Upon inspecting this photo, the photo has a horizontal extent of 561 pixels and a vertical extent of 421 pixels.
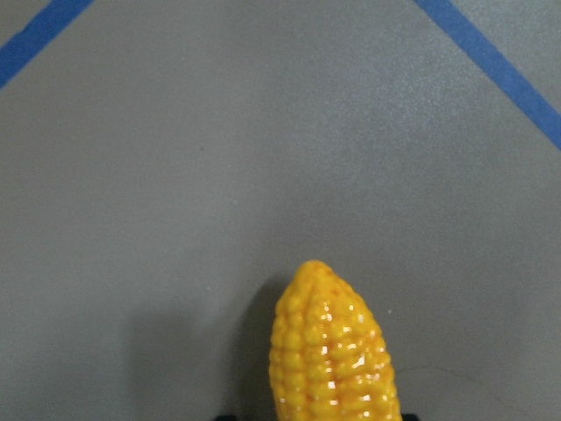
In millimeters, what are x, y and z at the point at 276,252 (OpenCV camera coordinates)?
(-2, 16, 148)

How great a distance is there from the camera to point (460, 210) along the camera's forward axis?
0.506 ft

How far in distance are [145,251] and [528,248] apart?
14.5cm

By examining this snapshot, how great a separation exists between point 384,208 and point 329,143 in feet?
0.105

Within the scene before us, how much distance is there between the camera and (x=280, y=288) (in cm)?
14.8

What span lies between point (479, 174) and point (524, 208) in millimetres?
23

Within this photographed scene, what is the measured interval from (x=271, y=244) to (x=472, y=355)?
8.9cm

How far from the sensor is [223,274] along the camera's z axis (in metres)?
0.146

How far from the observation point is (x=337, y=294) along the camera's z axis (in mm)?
125

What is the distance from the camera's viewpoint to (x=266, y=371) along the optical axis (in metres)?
0.147

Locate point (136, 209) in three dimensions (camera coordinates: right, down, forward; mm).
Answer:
(-51, 0, 143)

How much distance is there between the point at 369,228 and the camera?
151 millimetres

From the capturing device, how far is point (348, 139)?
150 millimetres

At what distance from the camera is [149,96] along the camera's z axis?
143 mm

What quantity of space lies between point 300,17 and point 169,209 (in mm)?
84

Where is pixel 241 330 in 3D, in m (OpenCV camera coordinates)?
(-0.014, 0.044, 0.147)

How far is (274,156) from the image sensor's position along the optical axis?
0.148m

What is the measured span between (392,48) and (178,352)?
0.136m
